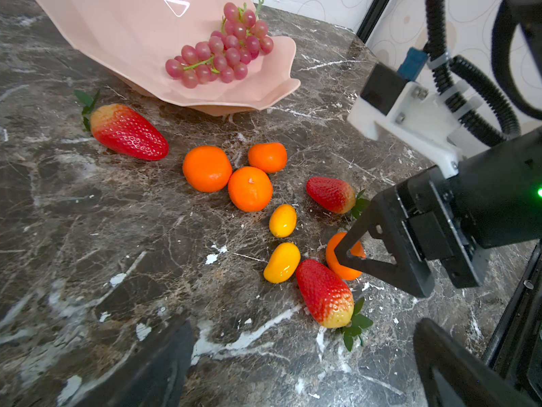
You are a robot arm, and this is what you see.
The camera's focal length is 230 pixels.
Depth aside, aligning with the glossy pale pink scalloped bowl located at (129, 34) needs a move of 19.6 centimeters to the left and 13.3 centimeters up.
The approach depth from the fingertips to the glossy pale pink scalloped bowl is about 25.9 centimeters.
